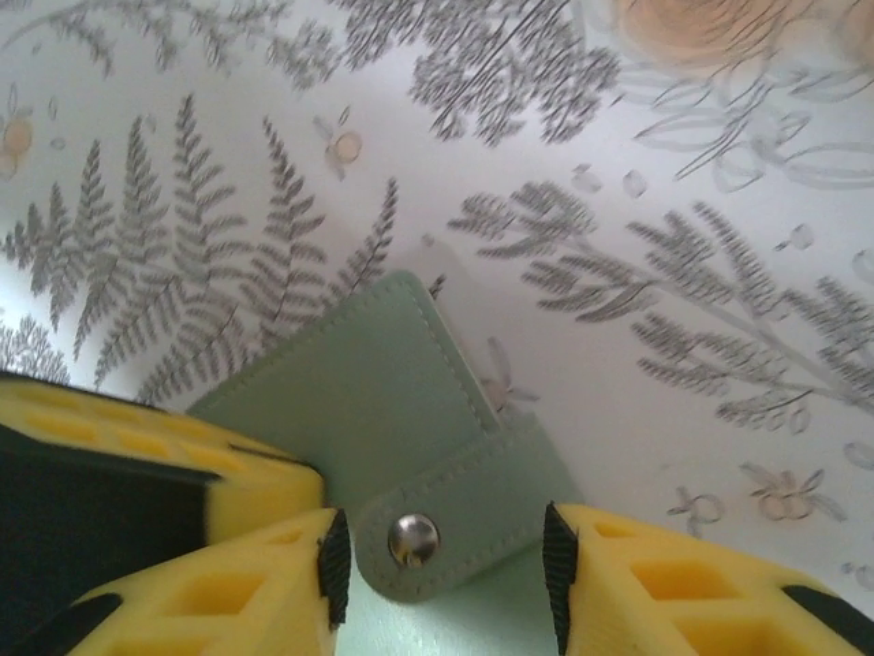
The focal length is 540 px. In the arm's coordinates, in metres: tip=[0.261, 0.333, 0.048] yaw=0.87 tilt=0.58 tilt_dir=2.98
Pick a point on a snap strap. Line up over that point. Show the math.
Snap strap: at (478, 503)
Spot straight below the gripper: (467, 511)
Offset right in the image ≈ 0.002 m
Offset up in the image ≈ 0.002 m
Image right, in the arm's axes = (cos(yaw), sin(yaw)) = (cos(0.87), sin(0.87)) = (0.645, 0.764)
Image up, in the arm's axes = (-sin(yaw), cos(yaw)) = (-0.764, 0.645)
Move = offset right * image right + offset up * image up = 0.002 * (0.645, 0.764) + 0.002 * (-0.764, 0.645) = (0.000, 0.003) m
Target = tip + move = (0.261, 0.333) + (0.000, 0.003) = (0.261, 0.336) m
Distance to move = sqrt(0.000^2 + 0.003^2) = 0.003 m
Lined up before the move (within 0.02 m)? 0.003 < 0.02, so yes
